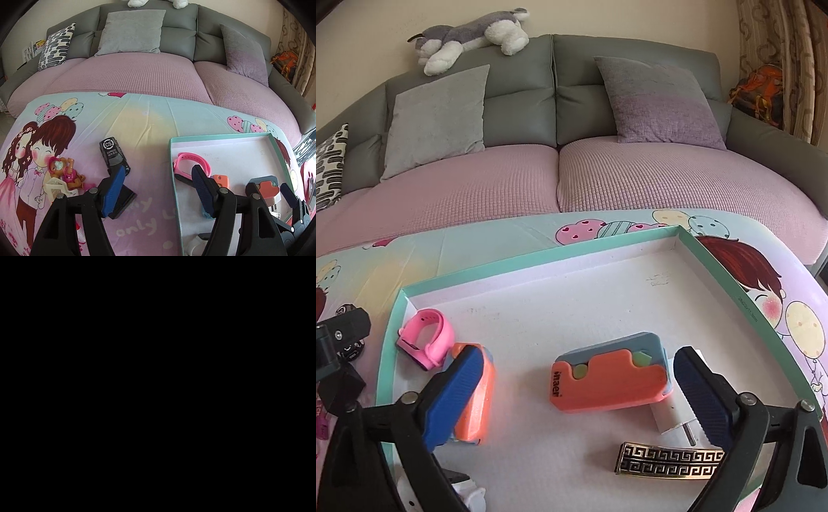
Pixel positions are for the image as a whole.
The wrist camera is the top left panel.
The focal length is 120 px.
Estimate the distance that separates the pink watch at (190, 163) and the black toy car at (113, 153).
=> about 12.5 cm
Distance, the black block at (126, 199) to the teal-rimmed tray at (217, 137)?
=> about 18.3 cm
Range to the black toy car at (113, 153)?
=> about 17.2 cm
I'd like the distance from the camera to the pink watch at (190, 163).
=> about 19.6 cm
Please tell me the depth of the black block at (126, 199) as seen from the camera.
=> about 13.6 cm
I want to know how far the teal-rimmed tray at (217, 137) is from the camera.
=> about 20.5 cm
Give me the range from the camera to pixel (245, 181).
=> about 17.4 cm
